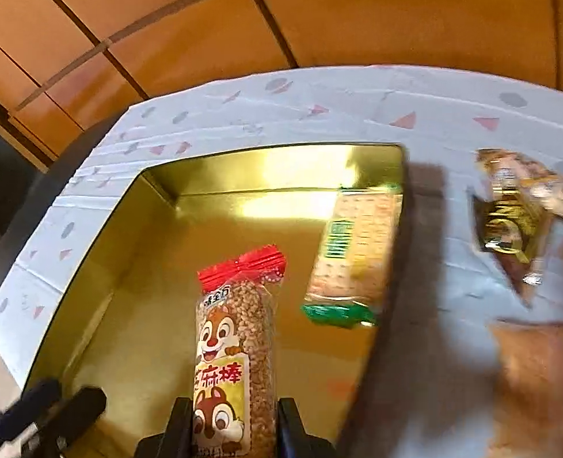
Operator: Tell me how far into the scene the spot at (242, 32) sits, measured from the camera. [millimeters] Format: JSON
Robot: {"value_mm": 490}
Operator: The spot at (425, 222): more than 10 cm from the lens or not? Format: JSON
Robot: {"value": true}
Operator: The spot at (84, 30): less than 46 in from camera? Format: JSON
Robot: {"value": true}
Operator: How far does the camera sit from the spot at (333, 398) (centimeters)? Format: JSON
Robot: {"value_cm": 19.4}
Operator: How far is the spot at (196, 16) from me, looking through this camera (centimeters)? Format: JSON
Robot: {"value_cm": 48.9}
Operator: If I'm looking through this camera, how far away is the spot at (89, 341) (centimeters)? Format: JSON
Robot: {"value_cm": 30.3}
